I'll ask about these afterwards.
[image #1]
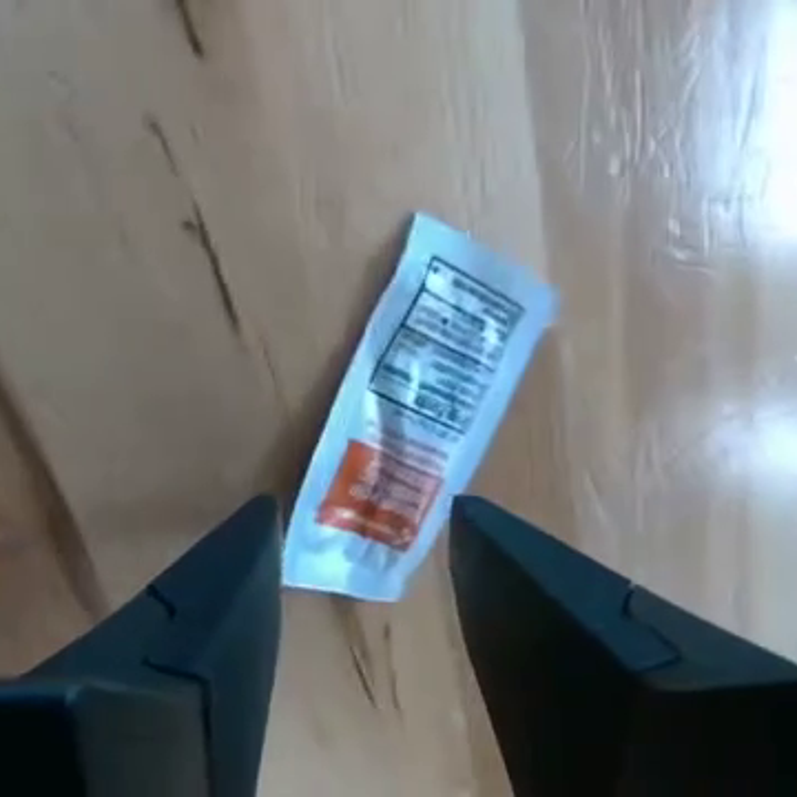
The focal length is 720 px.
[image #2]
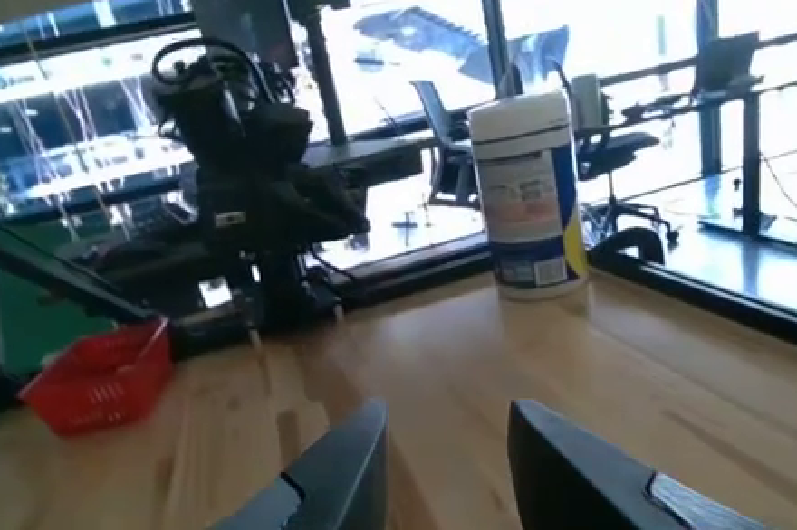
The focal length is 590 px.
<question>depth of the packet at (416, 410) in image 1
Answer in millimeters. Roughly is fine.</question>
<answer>Looks like 122 millimeters.</answer>
